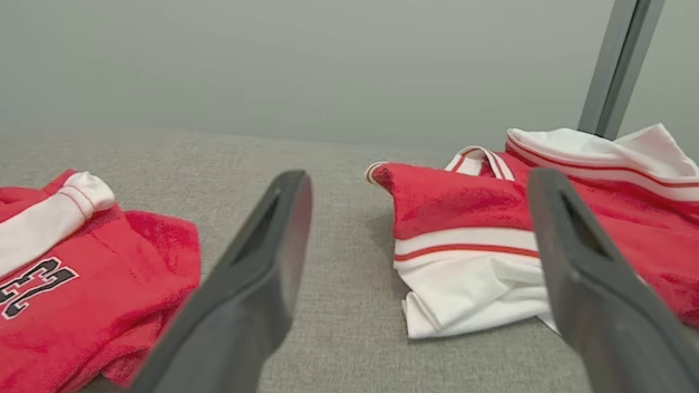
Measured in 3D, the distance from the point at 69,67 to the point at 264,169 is 40.6 cm.
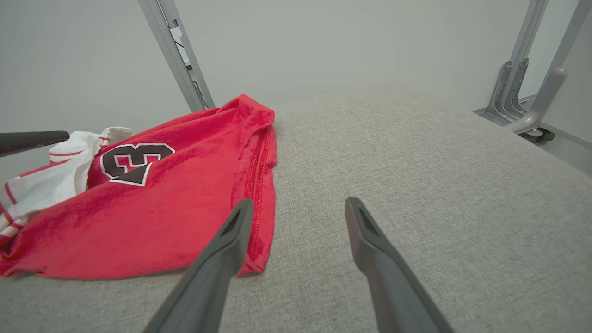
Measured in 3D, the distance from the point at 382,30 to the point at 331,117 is 44.4 cm.
